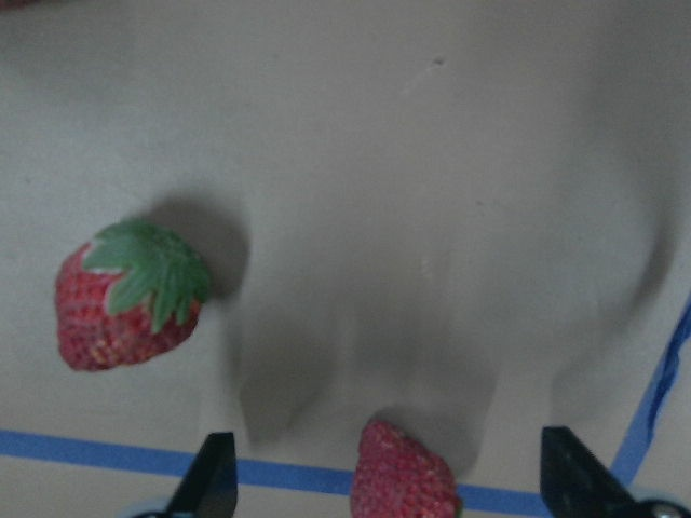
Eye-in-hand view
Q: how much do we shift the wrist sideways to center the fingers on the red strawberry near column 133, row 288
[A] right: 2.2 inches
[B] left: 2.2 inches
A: [B]
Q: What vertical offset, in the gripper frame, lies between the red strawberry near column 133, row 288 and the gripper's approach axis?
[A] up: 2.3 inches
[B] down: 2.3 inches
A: [A]
